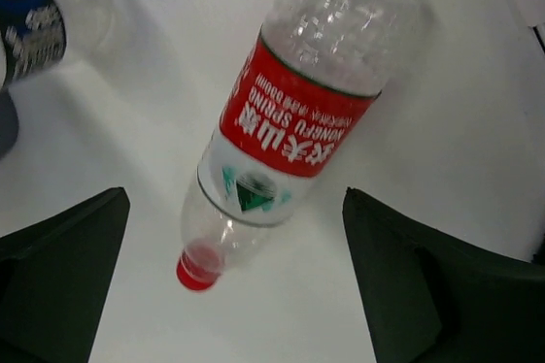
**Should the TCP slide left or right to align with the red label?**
Right

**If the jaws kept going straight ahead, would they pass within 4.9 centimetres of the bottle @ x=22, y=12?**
No

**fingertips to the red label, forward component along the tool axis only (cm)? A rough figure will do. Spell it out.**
Three centimetres

